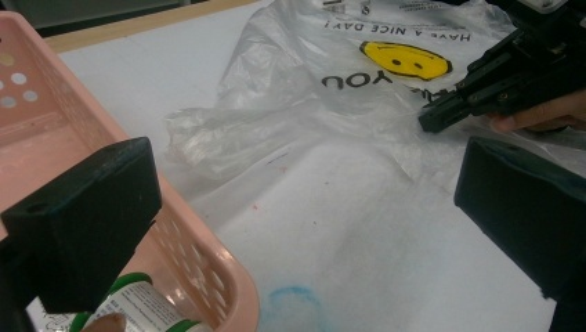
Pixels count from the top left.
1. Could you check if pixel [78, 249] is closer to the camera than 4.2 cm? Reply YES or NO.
NO.
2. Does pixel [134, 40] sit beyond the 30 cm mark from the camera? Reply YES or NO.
YES.
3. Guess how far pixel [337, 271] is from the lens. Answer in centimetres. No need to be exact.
19 cm.
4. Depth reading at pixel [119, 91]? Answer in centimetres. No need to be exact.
30 cm.
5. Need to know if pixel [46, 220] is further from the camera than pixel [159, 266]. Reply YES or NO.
NO.
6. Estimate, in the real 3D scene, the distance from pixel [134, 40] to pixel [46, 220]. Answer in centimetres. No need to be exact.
40 cm.
